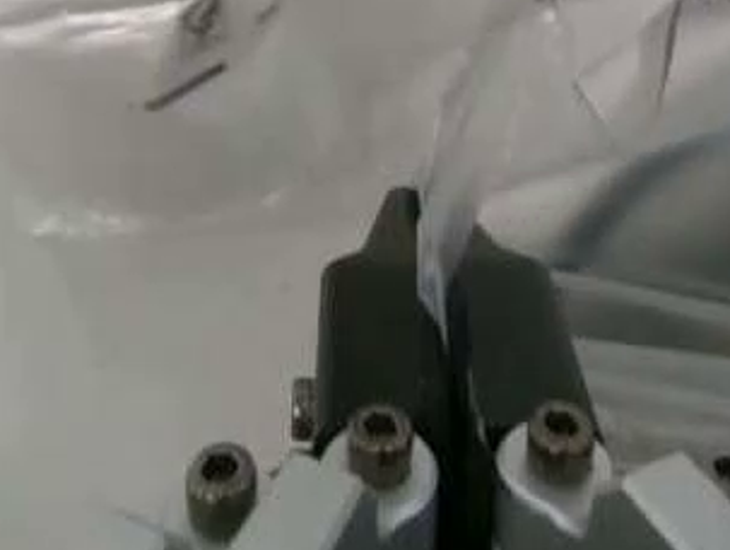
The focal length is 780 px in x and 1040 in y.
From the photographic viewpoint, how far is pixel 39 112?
0.261m

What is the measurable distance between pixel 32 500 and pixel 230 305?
115 millimetres

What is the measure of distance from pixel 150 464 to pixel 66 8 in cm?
19.3

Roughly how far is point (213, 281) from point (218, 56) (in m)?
0.115

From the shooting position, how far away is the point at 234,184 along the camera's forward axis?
28.3 cm

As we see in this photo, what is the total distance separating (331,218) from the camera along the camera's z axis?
0.373m

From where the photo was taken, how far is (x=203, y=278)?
1.163ft

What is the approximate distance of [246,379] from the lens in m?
0.391

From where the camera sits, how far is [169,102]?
259 mm

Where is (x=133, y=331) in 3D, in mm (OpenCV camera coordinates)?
(-103, 19, 350)

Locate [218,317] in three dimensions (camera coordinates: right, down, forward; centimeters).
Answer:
(-6.8, 1.5, 36.7)

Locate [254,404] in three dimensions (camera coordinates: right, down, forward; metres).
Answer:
(-0.056, 0.049, 0.398)

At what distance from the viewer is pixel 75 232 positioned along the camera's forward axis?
0.286 m

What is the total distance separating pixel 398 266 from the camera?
11.9 centimetres

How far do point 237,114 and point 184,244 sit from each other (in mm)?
85

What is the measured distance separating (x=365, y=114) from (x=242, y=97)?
0.312ft

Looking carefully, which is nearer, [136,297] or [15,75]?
[15,75]

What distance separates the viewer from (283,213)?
35.8 cm

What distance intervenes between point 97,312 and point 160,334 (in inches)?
1.21

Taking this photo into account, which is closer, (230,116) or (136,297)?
(230,116)
